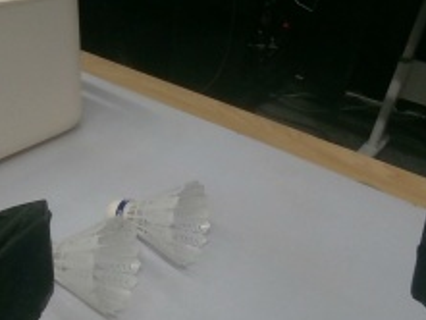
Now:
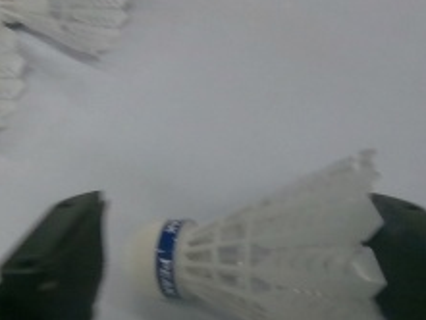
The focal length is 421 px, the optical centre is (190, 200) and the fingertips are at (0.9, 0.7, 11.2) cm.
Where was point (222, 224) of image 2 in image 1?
out of view
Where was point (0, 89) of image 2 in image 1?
[122, 280]
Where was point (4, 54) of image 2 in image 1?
[129, 258]
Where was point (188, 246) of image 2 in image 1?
out of view
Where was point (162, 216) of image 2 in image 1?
out of view
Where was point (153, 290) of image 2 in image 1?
out of view
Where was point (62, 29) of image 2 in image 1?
[165, 244]
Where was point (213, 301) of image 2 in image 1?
out of view
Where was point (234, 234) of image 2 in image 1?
out of view
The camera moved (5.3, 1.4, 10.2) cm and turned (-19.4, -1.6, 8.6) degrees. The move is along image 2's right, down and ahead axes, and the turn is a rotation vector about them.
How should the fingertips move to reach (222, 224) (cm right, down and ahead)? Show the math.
In image 1: out of view, so can't triangulate
Estimated depth ~ 11.9 cm
Right of the camera = (x - centre x) * depth / focal length = (222 - 190) * 11.9 / 421 = 0.9 cm
Down from the camera = (y - centre y) * depth / focal length = (224 - 200) * 11.9 / 421 = 0.7 cm
From the fingertips = (right, down, depth) - fingertips = (0.9, 0.7, 11.9) - (0.9, 0.7, 11.2) = (0.0, 0.0, 0.7) cm
Between the fingers? maybe
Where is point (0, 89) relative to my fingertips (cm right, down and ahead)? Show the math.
In image 1: (122, 280)
Lens distortion: small
Corrected for the turn = (122, 280) rotated by (19.4, 1.6, -8.6) degrees = (137, 145)
Disparity in x = 137 - 0 = 137 px
Pixels from centre = 137 - 190 = -53 px
Depth = (focal length * move right - pixels from centre * move ahead) / disparity = (421 * 5.3 - (-53) * 10.2) / 137 = (2231.3 - (-540.6)) / 137 = 2771.9 / 137 = 20.2 cm
Right of the camera = (x - centre x) * depth / focal length = (0 - 190) * 20.2 / 421 = -9.1 cm
Down from the camera = (y - centre y) * depth / focal length = (89 - 200) * 20.2 / 421 = -5.3 cm
From the fingertips = (right, down, depth) - fingertips = (-9.1, -5.3, 20.2) - (0.9, 0.7, 11.2) = (-10.0, -6.0, 9.0) cm
Between the fingers? no
